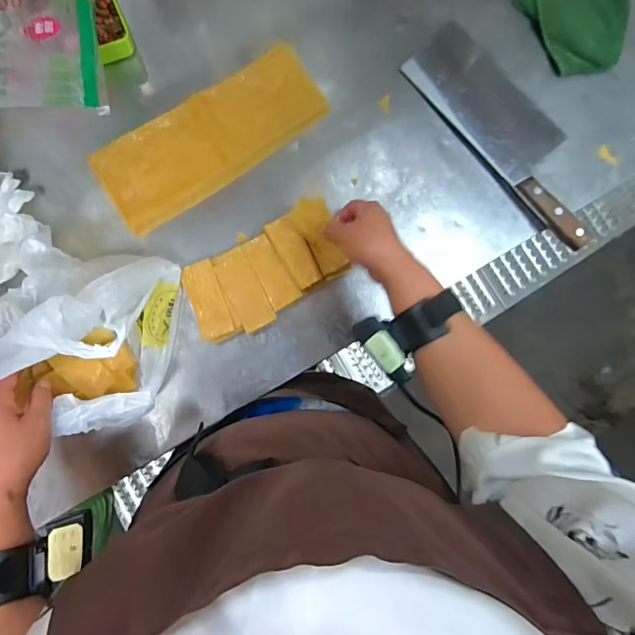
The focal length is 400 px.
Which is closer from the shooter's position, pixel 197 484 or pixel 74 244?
pixel 197 484

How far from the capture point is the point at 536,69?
576mm

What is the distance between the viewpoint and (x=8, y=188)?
41.9 cm

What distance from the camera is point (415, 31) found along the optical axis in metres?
0.535

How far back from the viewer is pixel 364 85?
526 mm

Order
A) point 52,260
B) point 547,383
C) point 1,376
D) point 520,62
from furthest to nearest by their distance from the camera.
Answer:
point 547,383, point 520,62, point 52,260, point 1,376

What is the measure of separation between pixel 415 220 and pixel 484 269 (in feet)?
3.423

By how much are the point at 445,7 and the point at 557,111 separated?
22.1cm

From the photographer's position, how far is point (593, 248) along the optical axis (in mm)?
1498

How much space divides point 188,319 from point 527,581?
0.397 metres

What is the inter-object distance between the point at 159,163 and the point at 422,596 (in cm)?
48.0

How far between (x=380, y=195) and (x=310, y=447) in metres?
0.340

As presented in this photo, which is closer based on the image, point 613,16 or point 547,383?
point 613,16

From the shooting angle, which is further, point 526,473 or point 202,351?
point 202,351

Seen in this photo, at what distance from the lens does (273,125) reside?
0.492 metres

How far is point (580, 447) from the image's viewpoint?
0.325m

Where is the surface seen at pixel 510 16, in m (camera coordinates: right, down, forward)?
(0.284, -0.451, 0.568)

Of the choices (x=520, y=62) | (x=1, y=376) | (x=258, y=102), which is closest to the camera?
(x=1, y=376)

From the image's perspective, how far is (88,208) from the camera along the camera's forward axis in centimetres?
47.0

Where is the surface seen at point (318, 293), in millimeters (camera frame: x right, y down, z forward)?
(-2, -36, 517)

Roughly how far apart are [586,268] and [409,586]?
148.8 cm

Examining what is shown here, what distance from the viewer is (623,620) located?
20.0 centimetres

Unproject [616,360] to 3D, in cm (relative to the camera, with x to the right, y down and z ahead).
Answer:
(102.6, 12.8, 152.0)
